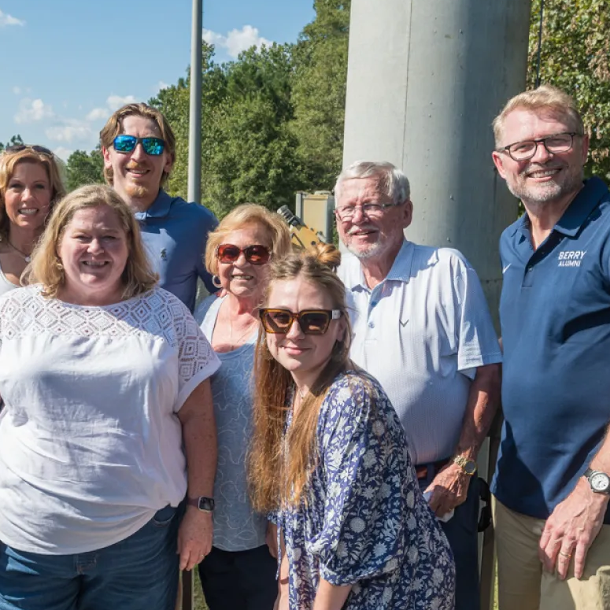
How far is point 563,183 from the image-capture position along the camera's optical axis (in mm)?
2669

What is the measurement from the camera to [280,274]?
239 cm

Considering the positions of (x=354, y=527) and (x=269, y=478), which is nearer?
(x=354, y=527)

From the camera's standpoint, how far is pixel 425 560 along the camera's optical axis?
7.23ft

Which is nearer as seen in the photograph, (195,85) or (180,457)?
(180,457)

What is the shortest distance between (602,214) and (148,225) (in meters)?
2.17

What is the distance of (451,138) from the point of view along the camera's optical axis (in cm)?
387

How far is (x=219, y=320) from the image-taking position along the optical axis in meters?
3.08

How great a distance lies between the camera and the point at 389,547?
2.10m

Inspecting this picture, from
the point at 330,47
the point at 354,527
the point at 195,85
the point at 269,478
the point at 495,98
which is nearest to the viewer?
the point at 354,527

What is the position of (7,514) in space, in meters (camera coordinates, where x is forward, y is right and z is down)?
(2.50, -0.99, 0.70)

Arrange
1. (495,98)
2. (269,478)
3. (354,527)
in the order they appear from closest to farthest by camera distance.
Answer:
(354,527) < (269,478) < (495,98)

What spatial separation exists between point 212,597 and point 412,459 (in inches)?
37.5

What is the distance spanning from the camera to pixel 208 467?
8.90 ft

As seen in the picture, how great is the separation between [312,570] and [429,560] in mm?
347

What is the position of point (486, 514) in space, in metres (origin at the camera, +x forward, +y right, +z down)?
(2.94, 0.70, 0.81)

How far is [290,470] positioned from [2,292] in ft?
6.16

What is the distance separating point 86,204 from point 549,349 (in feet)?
5.41

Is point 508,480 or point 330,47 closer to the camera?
point 508,480

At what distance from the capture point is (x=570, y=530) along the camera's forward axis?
97.3 inches

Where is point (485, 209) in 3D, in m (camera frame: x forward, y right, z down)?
(4.03, 0.95, -0.50)

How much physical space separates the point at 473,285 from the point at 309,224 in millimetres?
9546

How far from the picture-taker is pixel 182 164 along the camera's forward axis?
39141 millimetres
